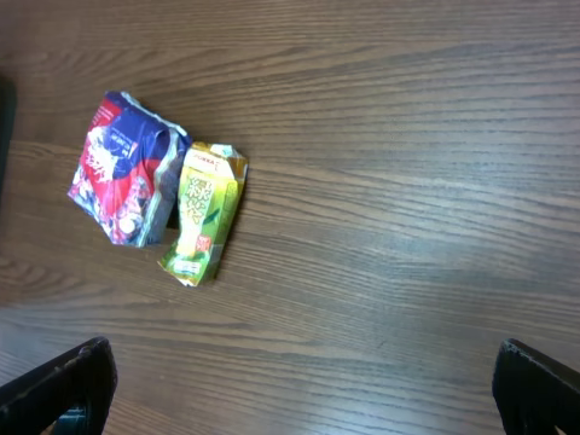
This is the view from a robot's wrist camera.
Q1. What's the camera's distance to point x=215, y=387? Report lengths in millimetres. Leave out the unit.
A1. 408

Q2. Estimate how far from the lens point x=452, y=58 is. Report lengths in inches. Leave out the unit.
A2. 13.2

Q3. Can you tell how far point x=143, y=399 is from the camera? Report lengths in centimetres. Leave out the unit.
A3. 44.3

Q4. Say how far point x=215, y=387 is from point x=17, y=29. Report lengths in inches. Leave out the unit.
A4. 22.3

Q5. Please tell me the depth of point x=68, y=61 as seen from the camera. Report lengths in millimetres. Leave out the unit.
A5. 522

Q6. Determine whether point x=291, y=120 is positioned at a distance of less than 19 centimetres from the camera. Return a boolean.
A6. false

